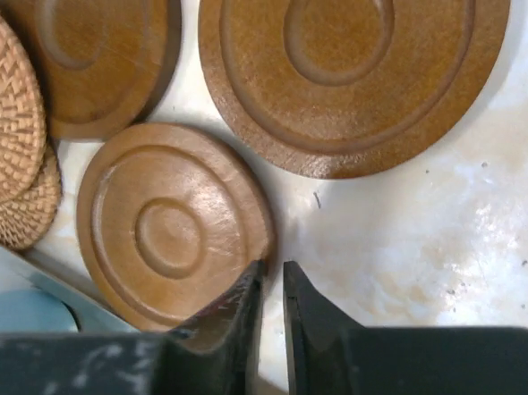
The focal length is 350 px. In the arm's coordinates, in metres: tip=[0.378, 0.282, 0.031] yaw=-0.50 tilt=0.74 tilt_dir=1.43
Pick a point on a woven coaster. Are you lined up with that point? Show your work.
Woven coaster: pixel (25, 216)
Going straight down, the gripper lands at: (280, 258)
Error right in the picture ≈ -0.153 m
Error up in the picture ≈ 0.010 m
Picture right, in the arm's axes = (cos(yaw), sin(yaw)) = (cos(-0.50), sin(-0.50)) = (0.878, -0.479)
Picture up, in the arm's axes = (-sin(yaw), cos(yaw)) = (0.479, 0.878)
Move = error right · picture right + error up · picture up = -0.153 · (0.878, -0.479) + 0.010 · (0.479, 0.878) = (-0.130, 0.082) m
New position = tip + move = (0.378, 0.282) + (-0.130, 0.082) = (0.248, 0.364) m
Distance to move = √((-0.130)² + 0.082²) = 0.154 m
Lined up (within 0.02 m)? 0.154 ≥ 0.02, so no
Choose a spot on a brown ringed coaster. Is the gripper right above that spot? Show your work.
Brown ringed coaster: pixel (174, 221)
Going straight down, the gripper lands at: (280, 258)
Error right in the picture ≈ -0.053 m
Error up in the picture ≈ 0.014 m
Picture right, in the arm's axes = (cos(yaw), sin(yaw)) = (cos(-0.50), sin(-0.50)) = (0.878, -0.479)
Picture up, in the arm's axes = (-sin(yaw), cos(yaw)) = (0.479, 0.878)
Move = error right · picture right + error up · picture up = -0.053 · (0.878, -0.479) + 0.014 · (0.479, 0.878) = (-0.040, 0.038) m
New position = tip + move = (0.378, 0.282) + (-0.040, 0.038) = (0.338, 0.320) m
Distance to move = √((-0.040)² + 0.038²) = 0.055 m
Lined up (within 0.02 m)? 0.055 ≥ 0.02, so no
